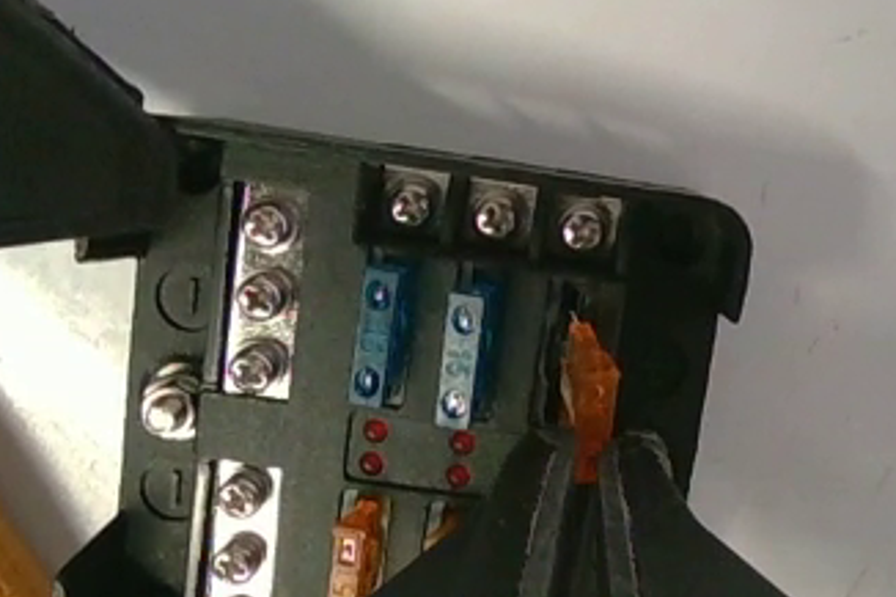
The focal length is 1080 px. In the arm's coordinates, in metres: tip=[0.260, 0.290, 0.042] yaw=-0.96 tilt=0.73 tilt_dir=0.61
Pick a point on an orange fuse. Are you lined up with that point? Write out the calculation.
Orange fuse: at (586, 381)
Where the gripper would land, going straight down: (572, 405)
Gap right in the picture ≈ 0.003 m
Gap up in the picture ≈ 0.011 m
Picture right, in the arm's axes = (cos(yaw), sin(yaw)) = (cos(-0.96), sin(-0.96)) = (0.574, -0.819)
Picture up, in the arm's axes = (-sin(yaw), cos(yaw)) = (0.819, 0.574)
Move = gap right · picture right + gap up · picture up = 0.003 · (0.574, -0.819) + 0.011 · (0.819, 0.574) = (0.011, 0.004) m
Target = tip + move = (0.260, 0.290) + (0.011, 0.004) = (0.271, 0.294) m
Length of the move = √(0.011² + 0.004²) = 0.012 m
Lined up (within 0.02 m)? 0.012 < 0.02, so yes
